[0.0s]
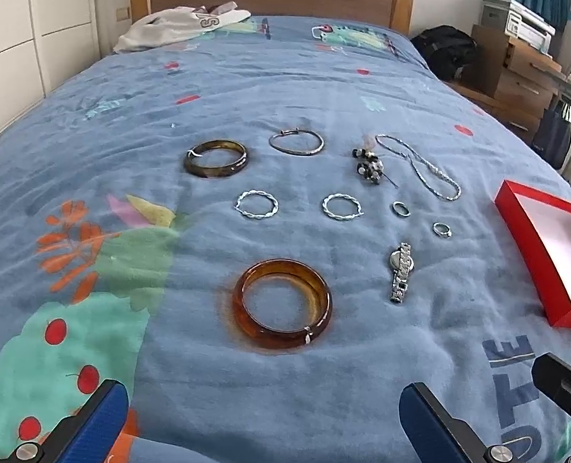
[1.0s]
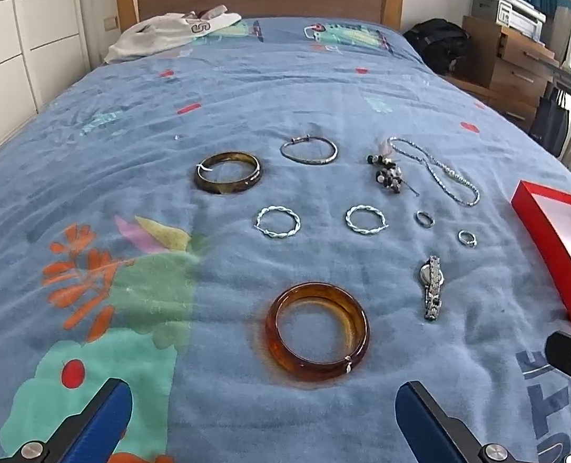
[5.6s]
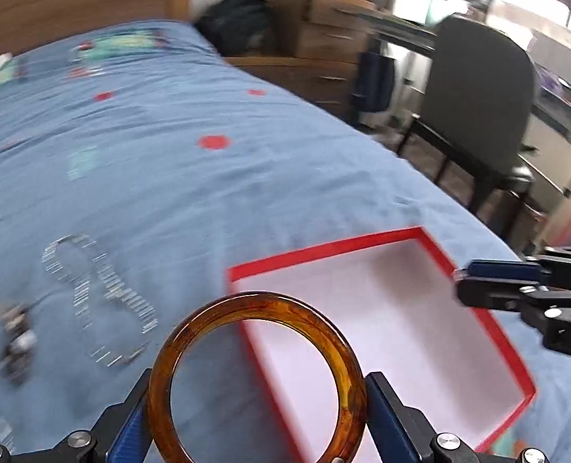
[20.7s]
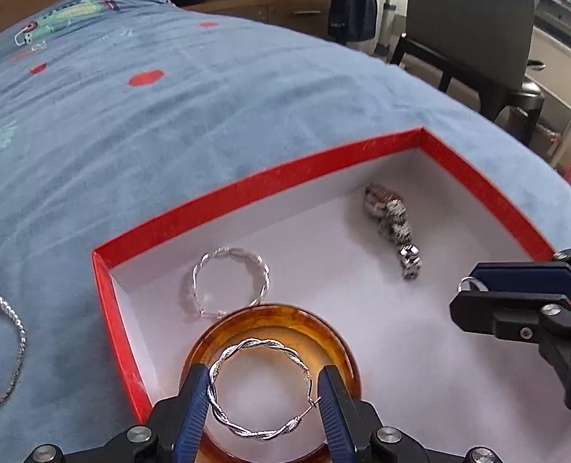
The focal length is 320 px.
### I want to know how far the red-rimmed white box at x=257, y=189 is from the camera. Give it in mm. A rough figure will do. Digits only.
160

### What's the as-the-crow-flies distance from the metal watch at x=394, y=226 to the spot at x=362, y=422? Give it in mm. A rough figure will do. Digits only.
117

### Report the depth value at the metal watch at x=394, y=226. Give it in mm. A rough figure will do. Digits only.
174

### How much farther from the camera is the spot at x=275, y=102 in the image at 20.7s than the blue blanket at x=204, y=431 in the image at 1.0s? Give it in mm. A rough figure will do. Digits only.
108

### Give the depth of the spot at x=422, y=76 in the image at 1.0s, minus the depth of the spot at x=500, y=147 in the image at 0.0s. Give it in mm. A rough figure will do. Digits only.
387

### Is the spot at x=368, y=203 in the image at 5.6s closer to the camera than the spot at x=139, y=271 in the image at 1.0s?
Nope

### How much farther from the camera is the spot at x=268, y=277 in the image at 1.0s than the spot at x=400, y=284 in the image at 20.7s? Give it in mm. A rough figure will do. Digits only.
94

